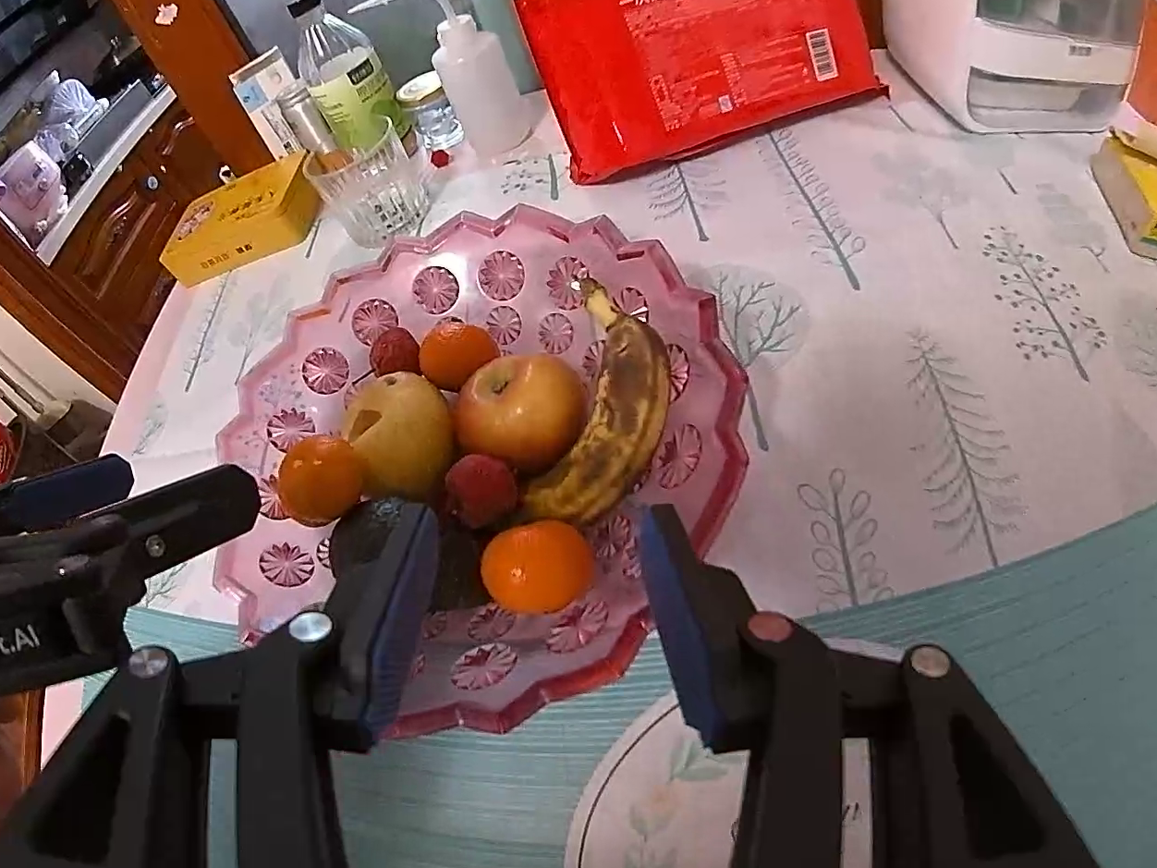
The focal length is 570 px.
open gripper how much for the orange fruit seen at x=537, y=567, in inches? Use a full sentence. For the orange fruit seen at x=537, y=567, the width is 1.8 in.
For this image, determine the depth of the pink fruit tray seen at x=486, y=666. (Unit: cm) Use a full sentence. From the viewpoint of this photo, the pink fruit tray seen at x=486, y=666 is 20.6 cm away.
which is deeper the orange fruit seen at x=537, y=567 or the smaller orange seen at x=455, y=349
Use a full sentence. Out of the orange fruit seen at x=537, y=567 and the smaller orange seen at x=455, y=349, the one further from the camera is the smaller orange.
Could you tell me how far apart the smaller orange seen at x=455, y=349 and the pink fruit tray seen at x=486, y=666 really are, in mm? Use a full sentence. A straight line from the smaller orange seen at x=455, y=349 to the pink fruit tray seen at x=486, y=666 would be 164 mm long.
